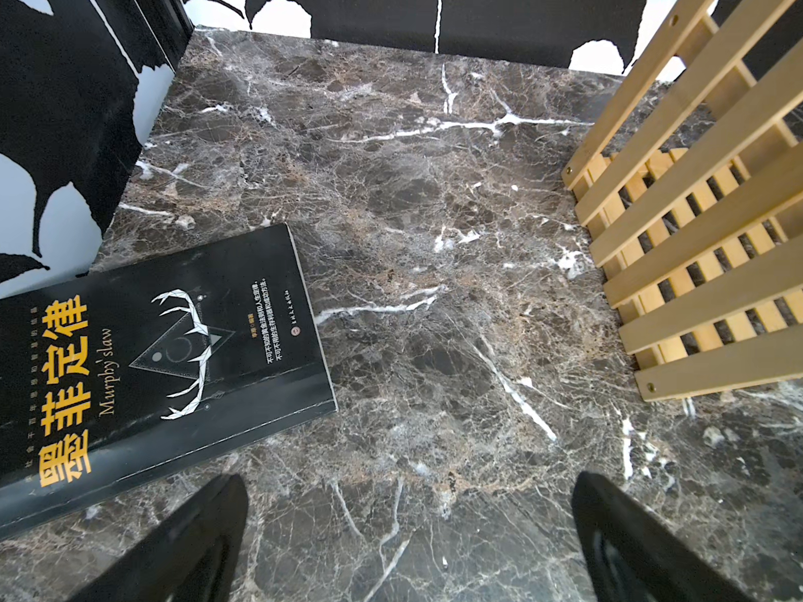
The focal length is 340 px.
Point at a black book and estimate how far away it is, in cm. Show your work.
Location: (154, 362)
Edges: (103, 272), (161, 476)
Size in pixels = √((161 - 103)² + (476 - 272)²) = 212 px
Physical size ≈ 14.7 cm
Depth = focal length · physical size / size in pixels = 340 · 14.7 / 212 = 23.6 cm
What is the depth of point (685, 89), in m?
0.210
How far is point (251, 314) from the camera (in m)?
0.252
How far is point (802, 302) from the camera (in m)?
0.288
